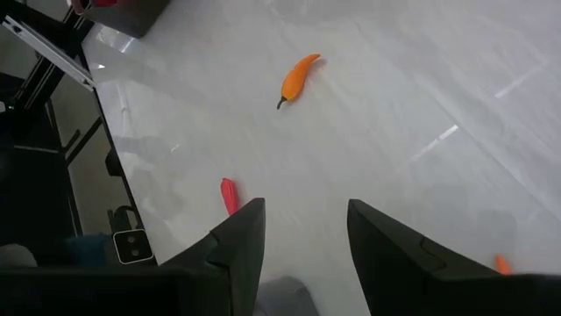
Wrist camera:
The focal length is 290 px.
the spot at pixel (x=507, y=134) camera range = 20 centimeters.
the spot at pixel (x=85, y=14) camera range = 38 centimeters.
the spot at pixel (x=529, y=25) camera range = 20 centimeters.
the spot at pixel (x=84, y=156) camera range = 212 centimeters.
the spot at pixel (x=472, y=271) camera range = 6 centimeters.
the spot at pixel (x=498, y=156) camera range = 20 centimeters.
